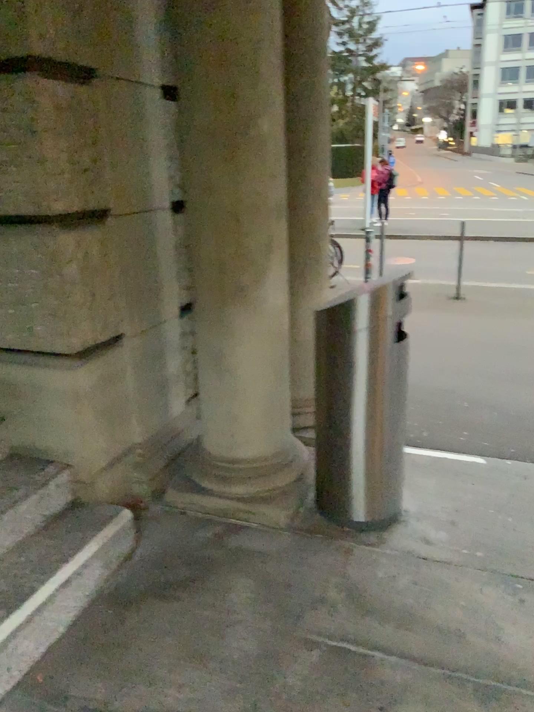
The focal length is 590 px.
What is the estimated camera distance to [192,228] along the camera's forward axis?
2.36 m

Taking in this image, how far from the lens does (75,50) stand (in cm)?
206

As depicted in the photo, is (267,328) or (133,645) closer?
(133,645)

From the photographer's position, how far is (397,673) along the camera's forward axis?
1.73 meters

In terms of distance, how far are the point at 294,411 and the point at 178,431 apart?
0.62m

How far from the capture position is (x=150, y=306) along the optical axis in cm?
263

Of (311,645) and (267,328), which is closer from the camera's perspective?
(311,645)

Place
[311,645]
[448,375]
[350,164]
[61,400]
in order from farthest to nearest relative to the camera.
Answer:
[448,375]
[350,164]
[61,400]
[311,645]

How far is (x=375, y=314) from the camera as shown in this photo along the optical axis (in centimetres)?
217

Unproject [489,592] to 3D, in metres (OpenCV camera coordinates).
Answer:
(0.77, 0.85, 2.04)

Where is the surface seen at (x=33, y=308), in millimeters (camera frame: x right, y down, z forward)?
(-882, -150, 2240)

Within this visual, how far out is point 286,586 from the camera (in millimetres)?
2096

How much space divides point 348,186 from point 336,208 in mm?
135

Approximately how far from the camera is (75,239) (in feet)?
7.06

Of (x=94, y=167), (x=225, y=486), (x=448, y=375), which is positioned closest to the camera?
(x=94, y=167)

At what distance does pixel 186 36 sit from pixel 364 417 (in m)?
1.57

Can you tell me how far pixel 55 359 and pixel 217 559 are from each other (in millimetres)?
992

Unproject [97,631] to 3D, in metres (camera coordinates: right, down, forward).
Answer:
(-0.55, 0.92, 1.91)

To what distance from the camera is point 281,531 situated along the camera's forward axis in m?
2.42

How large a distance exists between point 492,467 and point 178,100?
7.43 feet

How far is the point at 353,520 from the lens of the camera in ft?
7.84

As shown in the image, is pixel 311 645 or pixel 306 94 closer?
pixel 311 645

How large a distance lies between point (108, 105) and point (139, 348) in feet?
3.23
